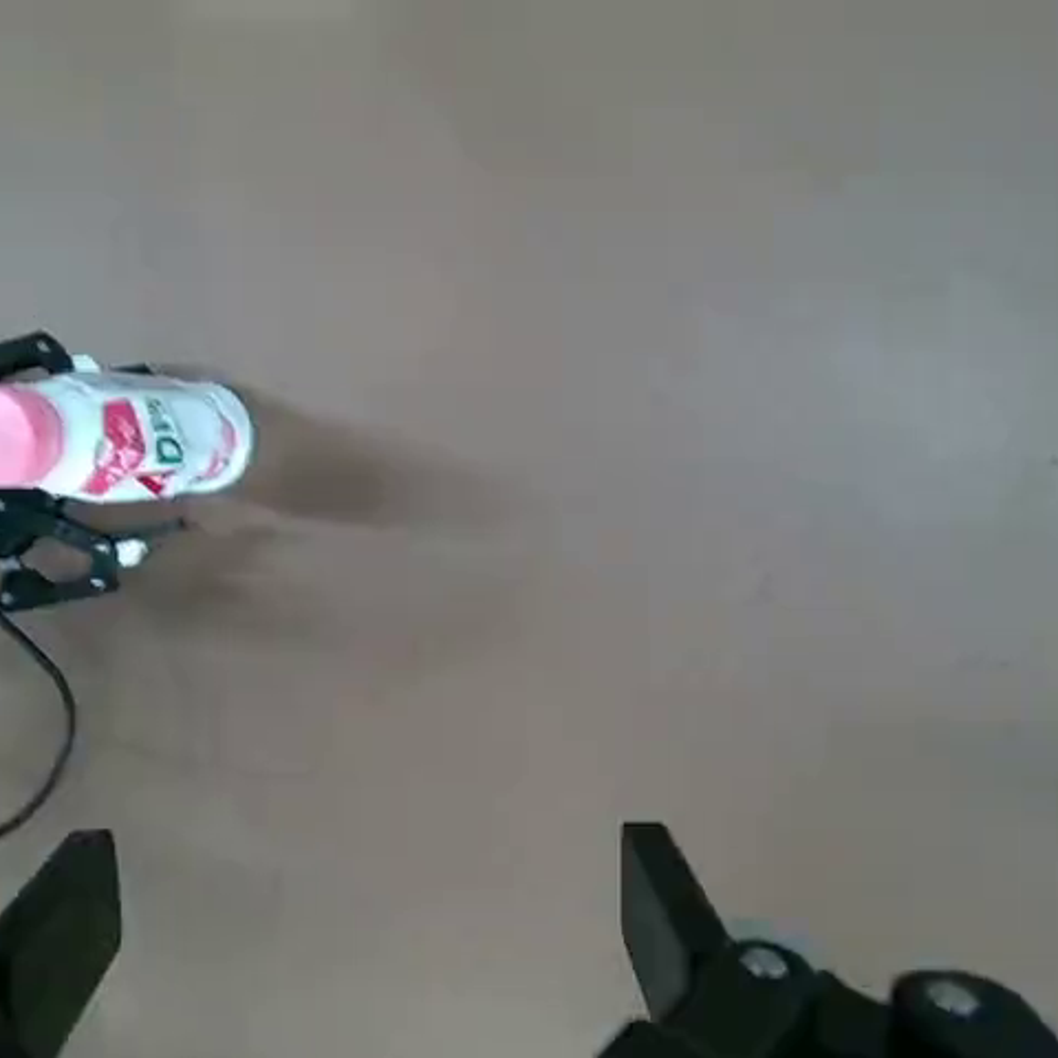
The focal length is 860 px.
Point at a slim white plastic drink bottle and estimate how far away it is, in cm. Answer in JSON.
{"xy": [84, 435], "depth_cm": 34.5}
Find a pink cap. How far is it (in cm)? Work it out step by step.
Position in the image: (3, 428)
Opposite edges: (5, 386), (5, 486)
Size in pixels = 486 − 386 = 100 px
True size ≈ 3.8 cm
Depth = focal length × true size ÷ size in pixels = 860 × 3.8 ÷ 100 = 32.7 cm
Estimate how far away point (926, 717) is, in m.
0.47
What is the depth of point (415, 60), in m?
0.48
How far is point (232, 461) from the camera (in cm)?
49.0
